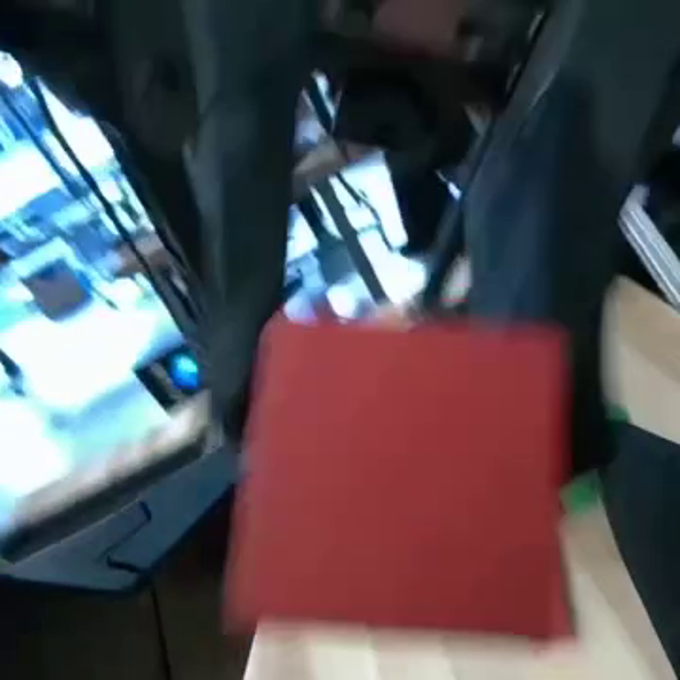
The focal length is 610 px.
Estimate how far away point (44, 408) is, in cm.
371.3
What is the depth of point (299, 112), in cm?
7.7
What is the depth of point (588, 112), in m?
0.08
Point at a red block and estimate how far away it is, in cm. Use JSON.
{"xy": [397, 535], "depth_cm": 5.8}
